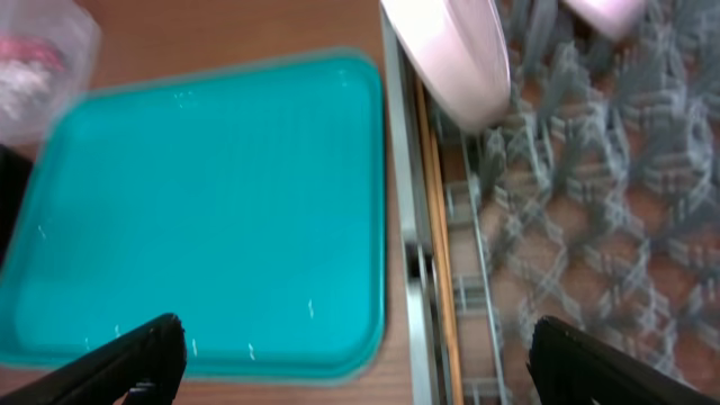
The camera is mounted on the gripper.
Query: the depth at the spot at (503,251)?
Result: 0.281 m
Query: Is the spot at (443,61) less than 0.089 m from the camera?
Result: nope
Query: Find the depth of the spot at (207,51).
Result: 0.447 m
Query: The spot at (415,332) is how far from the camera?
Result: 0.189 m
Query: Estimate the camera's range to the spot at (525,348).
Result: 0.256 m
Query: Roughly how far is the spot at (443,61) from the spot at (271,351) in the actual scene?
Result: 0.257 m
